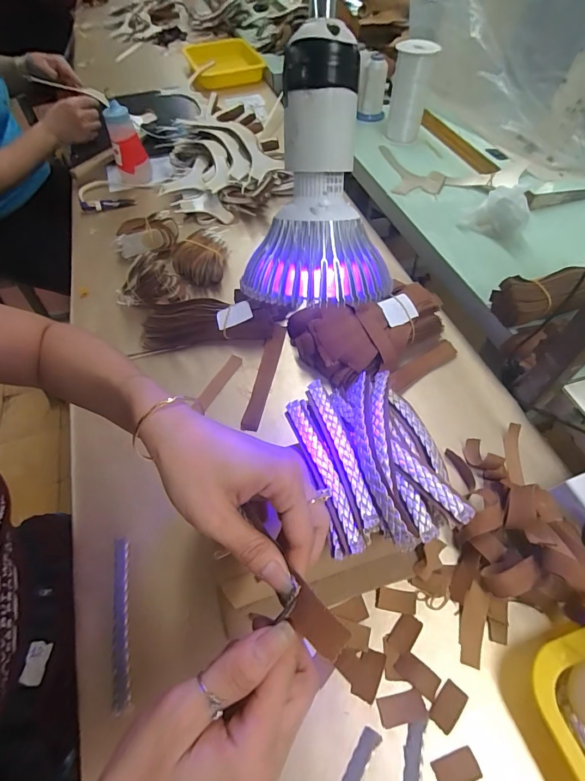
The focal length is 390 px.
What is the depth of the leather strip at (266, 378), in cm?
51.4
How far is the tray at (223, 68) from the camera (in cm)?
106.6
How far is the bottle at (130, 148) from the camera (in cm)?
76.2
